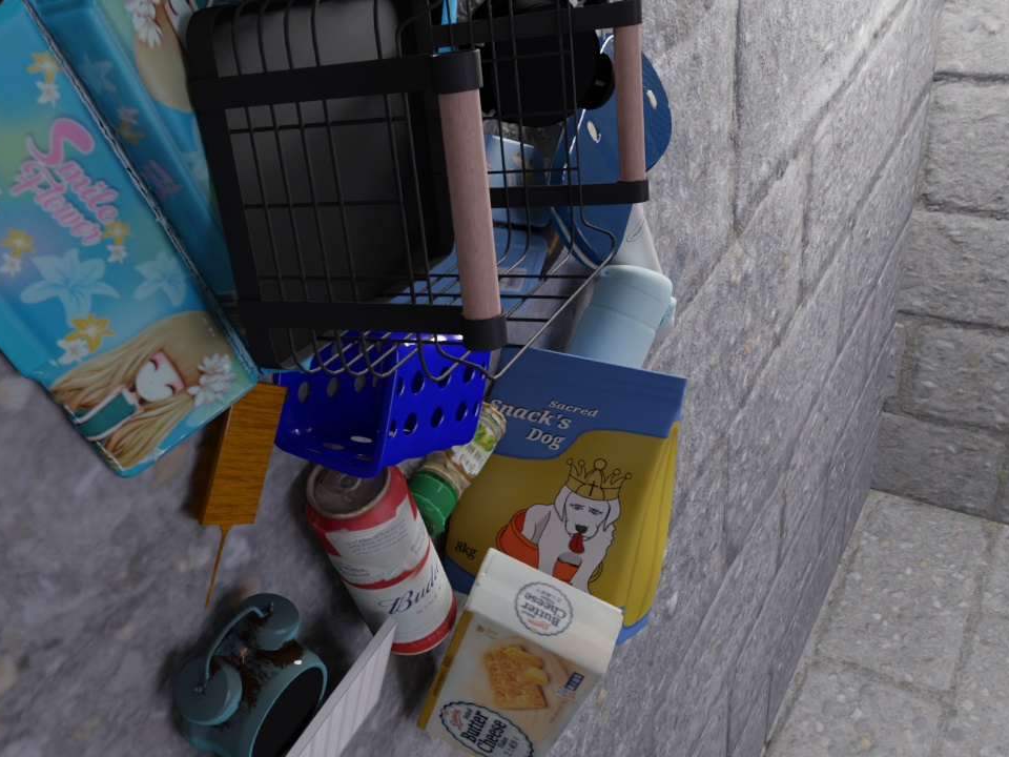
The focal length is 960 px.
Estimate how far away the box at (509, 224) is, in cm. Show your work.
Edges: (529, 144), (437, 305)
Physical size across the view: about 12.3 cm
Size in pixels = sqrt((529 - 437)^2 + (305 - 144)^2) = 185 px
Depth = focal length * physical size / size in pixels = 960 * 12.3 / 185 = 63.8 cm
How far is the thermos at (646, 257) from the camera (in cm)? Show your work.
Edges: (632, 206), (668, 333)
Physical size across the view: about 12.6 cm
Size in pixels = sqrt((668 - 632)^2 + (333 - 206)^2) = 132 px
Depth = focal length * physical size / size in pixels = 960 * 12.6 / 132 = 91.6 cm
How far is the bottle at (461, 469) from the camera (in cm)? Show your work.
Edges: (496, 407), (424, 524)
Physical size across the view: about 10.3 cm
Size in pixels = sqrt((496 - 424)^2 + (524 - 407)^2) = 137 px
Depth = focal length * physical size / size in pixels = 960 * 10.3 / 137 = 72.2 cm
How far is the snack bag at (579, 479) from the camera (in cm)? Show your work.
Edges: (682, 377), (617, 641)
Physical size across the view: about 21.6 cm
Size in pixels = sqrt((682 - 617)^2 + (641 - 377)^2) = 272 px
Depth = focal length * physical size / size in pixels = 960 * 21.6 / 272 = 76.2 cm
